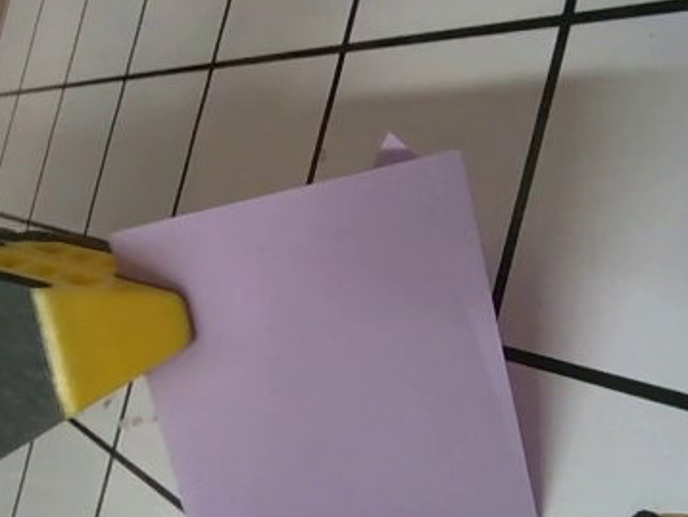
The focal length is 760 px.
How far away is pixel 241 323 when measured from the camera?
0.655 ft

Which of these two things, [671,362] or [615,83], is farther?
[615,83]

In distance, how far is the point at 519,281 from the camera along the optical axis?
22.3 cm

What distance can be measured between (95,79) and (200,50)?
133 mm

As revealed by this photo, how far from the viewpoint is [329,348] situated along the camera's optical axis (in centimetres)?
19.6

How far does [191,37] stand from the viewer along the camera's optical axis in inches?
15.88

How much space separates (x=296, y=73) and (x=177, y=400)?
0.170m

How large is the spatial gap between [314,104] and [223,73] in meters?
0.079

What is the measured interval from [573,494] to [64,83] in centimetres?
45.9

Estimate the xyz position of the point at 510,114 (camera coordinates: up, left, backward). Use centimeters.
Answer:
(4.4, -5.1, -23.9)

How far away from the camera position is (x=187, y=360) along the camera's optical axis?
0.671 ft

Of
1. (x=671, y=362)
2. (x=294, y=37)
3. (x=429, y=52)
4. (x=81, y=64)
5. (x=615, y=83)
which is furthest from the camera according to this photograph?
(x=81, y=64)

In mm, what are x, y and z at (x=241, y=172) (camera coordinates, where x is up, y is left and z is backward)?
(39, 47, -340)

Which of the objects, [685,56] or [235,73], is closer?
[685,56]

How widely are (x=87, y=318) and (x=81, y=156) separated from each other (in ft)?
1.043

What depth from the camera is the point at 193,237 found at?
198mm

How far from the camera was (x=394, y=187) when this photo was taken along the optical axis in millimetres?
185

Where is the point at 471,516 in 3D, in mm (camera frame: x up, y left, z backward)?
(-67, -33, -200)

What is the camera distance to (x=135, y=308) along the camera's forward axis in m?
0.194

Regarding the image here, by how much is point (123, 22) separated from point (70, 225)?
13.3 centimetres

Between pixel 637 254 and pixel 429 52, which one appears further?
pixel 429 52

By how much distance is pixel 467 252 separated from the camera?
0.185m

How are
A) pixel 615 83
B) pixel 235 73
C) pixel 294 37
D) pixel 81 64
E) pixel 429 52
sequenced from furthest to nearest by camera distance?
pixel 81 64 → pixel 235 73 → pixel 294 37 → pixel 429 52 → pixel 615 83
